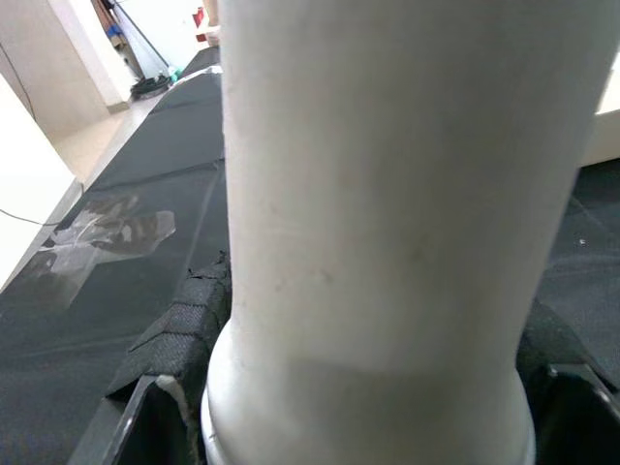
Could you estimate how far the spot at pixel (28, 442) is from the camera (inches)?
7.5 in

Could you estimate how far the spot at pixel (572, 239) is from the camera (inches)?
8.2 in

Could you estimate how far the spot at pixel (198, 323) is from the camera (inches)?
2.8 in

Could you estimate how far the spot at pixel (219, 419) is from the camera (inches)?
2.5 in

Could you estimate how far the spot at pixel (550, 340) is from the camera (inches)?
2.7 in

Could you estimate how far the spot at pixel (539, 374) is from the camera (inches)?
2.6 in

